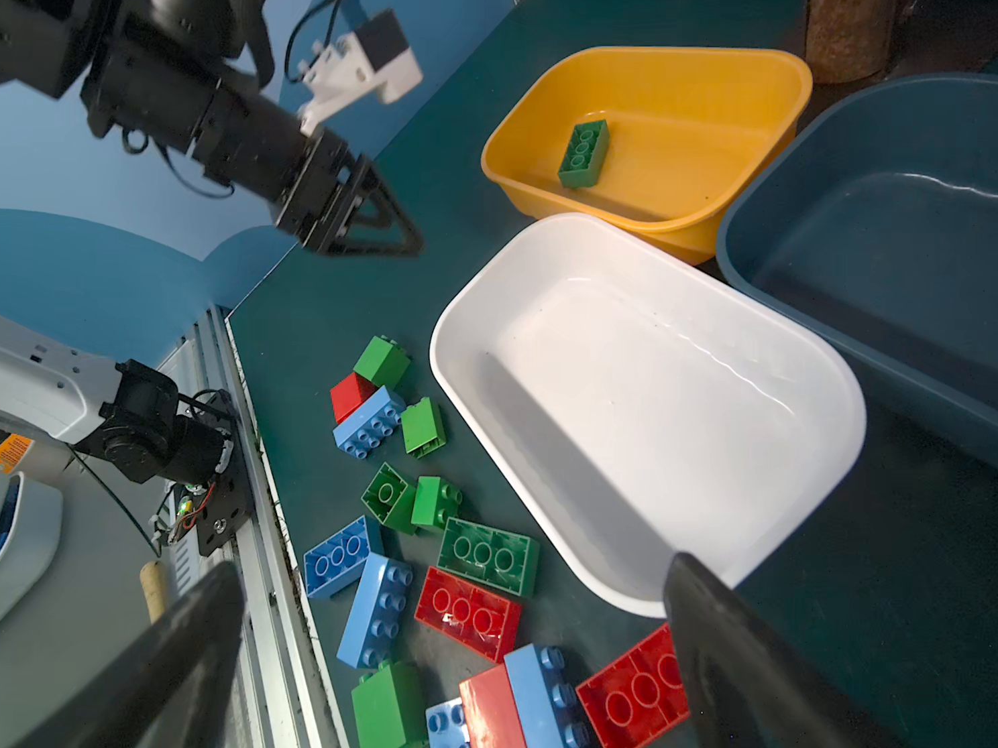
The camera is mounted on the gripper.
Are both of these false from the camera's view: 'the green lego seen at (x=590, y=137) is left of the gripper' and 'the gripper is right of the green lego seen at (x=590, y=137)'?
=> yes
If the photo were rotated 360 degrees, which side would the yellow tub seen at (x=702, y=112) end up on, right or left?
=> right
Suppose a robot must pull the yellow tub seen at (x=702, y=112), not push it, so it lines up with the image centre. Which side of the yellow tub seen at (x=702, y=112) should the gripper hold, right or left?
=> left
